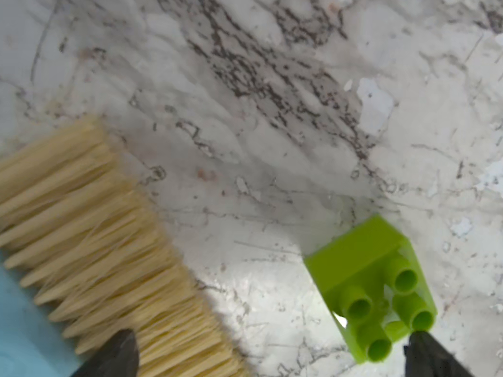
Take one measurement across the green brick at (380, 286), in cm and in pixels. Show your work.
Actual size: about 2.9 cm
Edge pixels: (332, 311), (419, 266)
Size in pixels = sqrt((419 - 332)^2 + (311 - 266)^2) = 98 px
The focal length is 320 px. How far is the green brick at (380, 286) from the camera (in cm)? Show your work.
Depth = focal length * actual size / size in pixels = 320 * 2.9 / 98 = 9.5 cm
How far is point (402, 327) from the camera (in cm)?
10.0
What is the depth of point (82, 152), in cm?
8.7
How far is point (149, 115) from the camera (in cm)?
9.5
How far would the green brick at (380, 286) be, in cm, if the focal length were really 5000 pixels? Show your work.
Depth = focal length * actual size / size in pixels = 5000 * 2.9 / 98 = 148.0 cm
